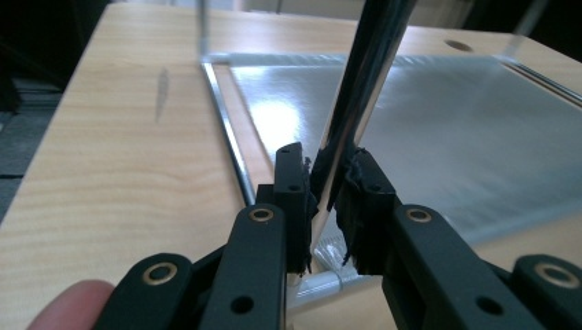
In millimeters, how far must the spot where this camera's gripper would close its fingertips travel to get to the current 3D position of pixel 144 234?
108

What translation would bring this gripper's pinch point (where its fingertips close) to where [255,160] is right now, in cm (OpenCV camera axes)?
(-3.5, -0.6, 10.7)

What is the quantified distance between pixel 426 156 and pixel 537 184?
9.8 centimetres

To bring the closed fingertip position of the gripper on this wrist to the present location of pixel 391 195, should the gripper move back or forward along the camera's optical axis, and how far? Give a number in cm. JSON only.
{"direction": "back", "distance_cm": 3.4}

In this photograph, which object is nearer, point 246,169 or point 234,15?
point 246,169

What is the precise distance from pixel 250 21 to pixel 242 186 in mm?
322

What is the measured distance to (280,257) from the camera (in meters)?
0.061

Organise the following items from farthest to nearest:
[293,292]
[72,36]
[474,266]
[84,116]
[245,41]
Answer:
1. [72,36]
2. [245,41]
3. [84,116]
4. [293,292]
5. [474,266]

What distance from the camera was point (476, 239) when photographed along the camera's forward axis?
199 mm

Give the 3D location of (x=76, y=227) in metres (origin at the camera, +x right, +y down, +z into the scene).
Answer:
(-0.114, 0.033, 0.157)

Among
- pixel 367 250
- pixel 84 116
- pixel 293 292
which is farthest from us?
pixel 84 116

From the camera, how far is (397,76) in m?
0.372

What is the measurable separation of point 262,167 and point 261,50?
204mm

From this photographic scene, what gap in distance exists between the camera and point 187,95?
264 mm

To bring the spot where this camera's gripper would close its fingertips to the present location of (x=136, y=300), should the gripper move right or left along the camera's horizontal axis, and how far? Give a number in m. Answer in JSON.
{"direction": "left", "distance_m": 0.037}

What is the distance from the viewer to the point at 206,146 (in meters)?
0.221

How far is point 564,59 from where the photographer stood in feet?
1.828

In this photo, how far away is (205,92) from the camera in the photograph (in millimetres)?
272

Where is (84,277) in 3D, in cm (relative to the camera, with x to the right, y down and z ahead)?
(-9.8, 5.3, 14.0)

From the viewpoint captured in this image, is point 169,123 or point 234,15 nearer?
point 169,123

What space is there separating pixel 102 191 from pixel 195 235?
0.064 metres

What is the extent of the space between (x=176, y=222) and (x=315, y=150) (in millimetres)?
119

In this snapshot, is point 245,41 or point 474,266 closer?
point 474,266

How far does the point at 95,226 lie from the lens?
0.160m

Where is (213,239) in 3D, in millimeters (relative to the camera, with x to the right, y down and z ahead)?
(-43, 42, 166)

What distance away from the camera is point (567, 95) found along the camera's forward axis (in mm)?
422

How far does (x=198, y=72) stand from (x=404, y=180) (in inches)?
8.64
